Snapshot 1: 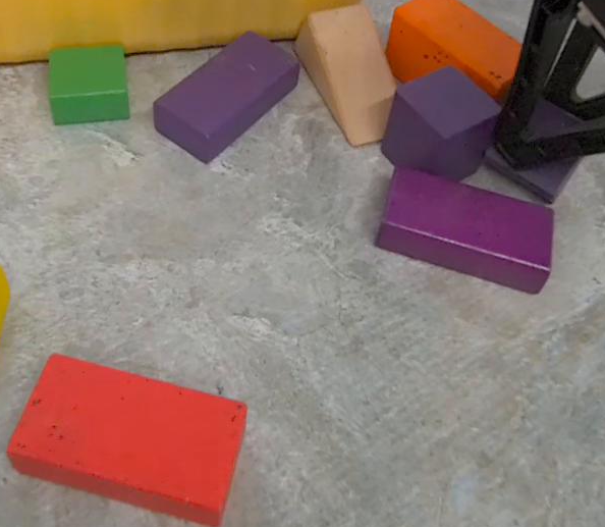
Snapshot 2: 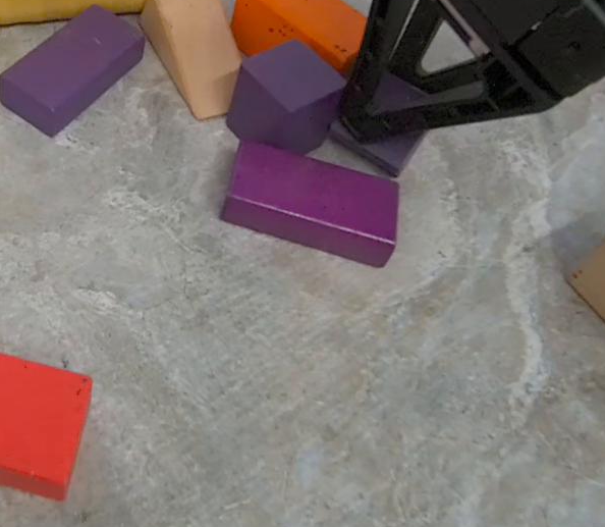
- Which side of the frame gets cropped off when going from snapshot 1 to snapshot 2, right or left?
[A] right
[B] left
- [B]
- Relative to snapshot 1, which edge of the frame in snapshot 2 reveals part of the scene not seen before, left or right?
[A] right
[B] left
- [A]
